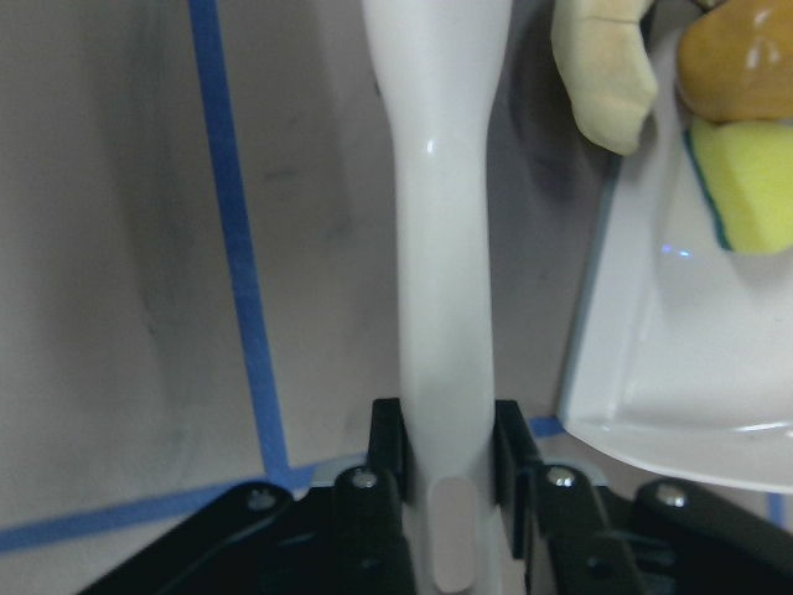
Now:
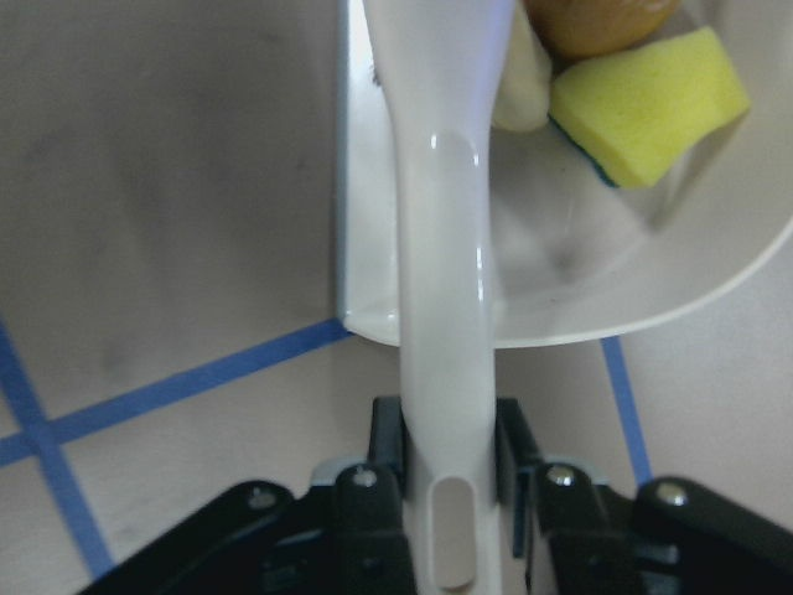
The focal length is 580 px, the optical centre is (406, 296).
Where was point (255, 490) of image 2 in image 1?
on the gripper
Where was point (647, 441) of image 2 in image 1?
hidden
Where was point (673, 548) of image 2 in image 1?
on the gripper
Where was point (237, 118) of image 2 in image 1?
hidden
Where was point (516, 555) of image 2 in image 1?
on the gripper
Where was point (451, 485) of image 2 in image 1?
moved
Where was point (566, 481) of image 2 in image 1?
on the gripper
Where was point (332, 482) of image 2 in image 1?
on the gripper
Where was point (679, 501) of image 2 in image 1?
on the gripper
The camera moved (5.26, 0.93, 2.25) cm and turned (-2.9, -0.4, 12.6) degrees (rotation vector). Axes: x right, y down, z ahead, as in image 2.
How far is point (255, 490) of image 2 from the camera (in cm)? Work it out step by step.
Same point in image 1: it moves with the camera, so can't triangulate
Depth ~ 11.0 cm
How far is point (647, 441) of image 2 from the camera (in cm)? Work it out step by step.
Same point in image 1: hidden, so can't triangulate
Depth ~ 29.4 cm
